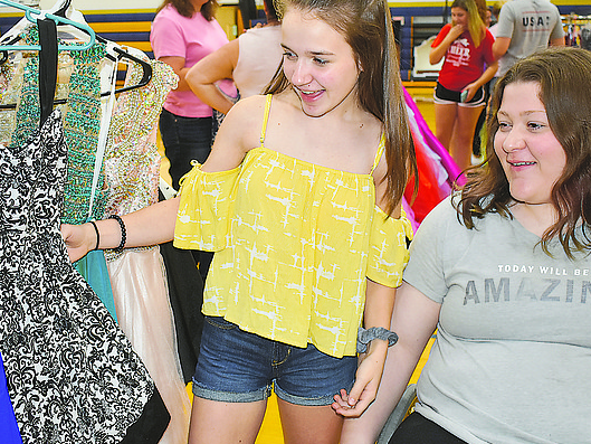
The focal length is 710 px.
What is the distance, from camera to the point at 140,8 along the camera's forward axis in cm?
1317

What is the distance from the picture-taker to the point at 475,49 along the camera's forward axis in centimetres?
595

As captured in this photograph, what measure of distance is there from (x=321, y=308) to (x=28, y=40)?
897 mm

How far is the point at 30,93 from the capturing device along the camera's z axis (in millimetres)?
1420

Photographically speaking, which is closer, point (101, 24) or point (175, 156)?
point (175, 156)

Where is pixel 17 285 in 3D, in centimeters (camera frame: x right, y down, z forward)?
(-51, 12, 130)

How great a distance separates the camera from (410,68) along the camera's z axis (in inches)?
534

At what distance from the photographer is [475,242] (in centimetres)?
163

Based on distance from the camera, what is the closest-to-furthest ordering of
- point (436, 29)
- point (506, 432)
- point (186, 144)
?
point (506, 432)
point (186, 144)
point (436, 29)

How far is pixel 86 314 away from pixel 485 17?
6133 millimetres

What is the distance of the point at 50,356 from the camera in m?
1.34

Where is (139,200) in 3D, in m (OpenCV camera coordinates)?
(-0.41, -0.06, 1.87)

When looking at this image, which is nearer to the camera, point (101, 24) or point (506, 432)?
point (506, 432)

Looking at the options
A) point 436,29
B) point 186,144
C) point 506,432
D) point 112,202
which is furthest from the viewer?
point 436,29

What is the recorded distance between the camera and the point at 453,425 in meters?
1.57

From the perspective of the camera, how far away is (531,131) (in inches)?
61.8

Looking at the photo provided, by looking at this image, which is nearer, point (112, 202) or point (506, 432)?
point (506, 432)

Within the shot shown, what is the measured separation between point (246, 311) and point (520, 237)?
0.63 m

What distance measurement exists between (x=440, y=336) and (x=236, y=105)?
2.37 ft

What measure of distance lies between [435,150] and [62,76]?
188 cm

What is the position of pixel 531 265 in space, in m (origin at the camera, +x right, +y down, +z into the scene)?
(0.51, 0.09, 1.57)

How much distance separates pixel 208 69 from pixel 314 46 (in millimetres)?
1939

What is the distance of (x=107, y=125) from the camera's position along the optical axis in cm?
166
